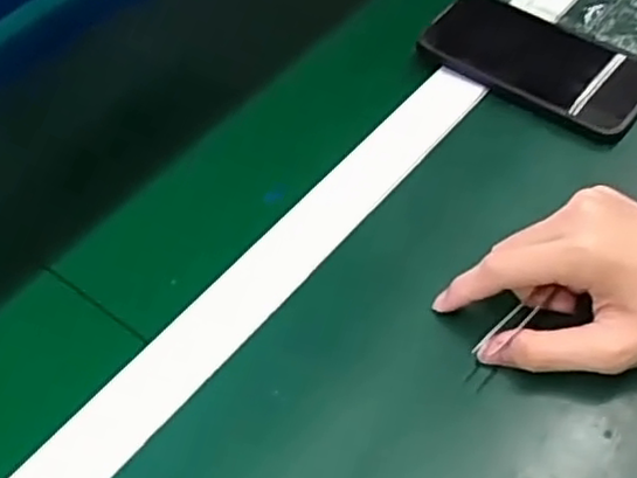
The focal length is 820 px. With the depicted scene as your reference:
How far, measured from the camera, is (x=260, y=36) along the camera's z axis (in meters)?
1.57

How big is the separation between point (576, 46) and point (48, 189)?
1.22 m

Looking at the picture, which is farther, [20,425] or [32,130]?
[32,130]

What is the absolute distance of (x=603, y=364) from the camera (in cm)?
42.0

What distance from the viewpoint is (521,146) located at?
546mm

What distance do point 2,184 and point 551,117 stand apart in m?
1.20

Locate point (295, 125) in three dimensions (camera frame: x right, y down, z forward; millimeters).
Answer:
(-16, -80, 580)

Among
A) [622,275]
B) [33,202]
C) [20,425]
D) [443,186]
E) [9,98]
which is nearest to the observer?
[622,275]

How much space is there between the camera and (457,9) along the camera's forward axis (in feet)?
1.96

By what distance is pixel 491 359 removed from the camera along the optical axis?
442 mm

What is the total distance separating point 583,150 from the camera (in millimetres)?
540

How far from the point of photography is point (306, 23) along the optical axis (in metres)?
1.58

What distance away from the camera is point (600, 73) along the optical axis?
0.57m

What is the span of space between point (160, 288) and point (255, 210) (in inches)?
3.16

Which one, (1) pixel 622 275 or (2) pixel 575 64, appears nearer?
(1) pixel 622 275

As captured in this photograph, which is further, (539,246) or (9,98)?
(9,98)

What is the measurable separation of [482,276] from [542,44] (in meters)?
0.24

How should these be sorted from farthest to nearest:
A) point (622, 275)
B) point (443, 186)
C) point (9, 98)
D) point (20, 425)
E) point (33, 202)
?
point (33, 202)
point (9, 98)
point (443, 186)
point (20, 425)
point (622, 275)

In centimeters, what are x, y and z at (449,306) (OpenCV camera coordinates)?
(7.3, 3.8, 46.0)

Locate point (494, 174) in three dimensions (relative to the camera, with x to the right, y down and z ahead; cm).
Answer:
(11.5, -4.2, 53.6)

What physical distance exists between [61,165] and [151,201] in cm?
111.8

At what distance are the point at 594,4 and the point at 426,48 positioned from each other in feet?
0.46

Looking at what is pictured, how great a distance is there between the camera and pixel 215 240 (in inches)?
20.53
